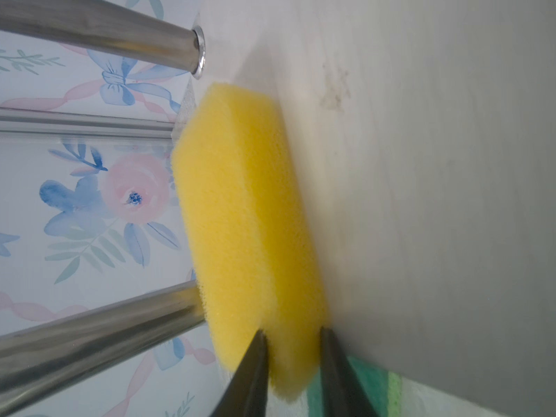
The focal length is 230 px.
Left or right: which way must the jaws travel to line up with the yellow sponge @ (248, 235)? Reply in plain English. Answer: Relative to the gripper, the yellow sponge @ (248, 235) is on the left.
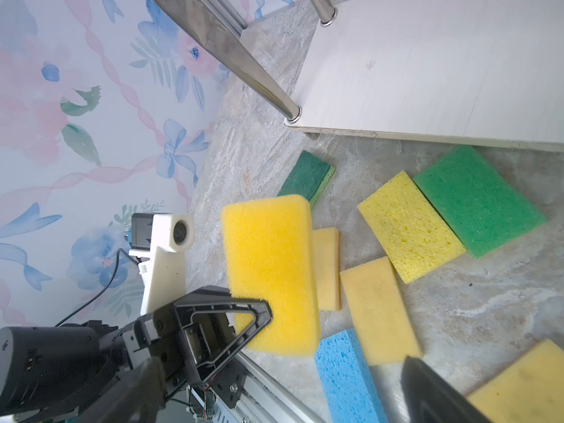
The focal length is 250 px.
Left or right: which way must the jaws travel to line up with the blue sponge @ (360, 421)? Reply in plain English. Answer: Relative to the gripper, the blue sponge @ (360, 421) is on the right.
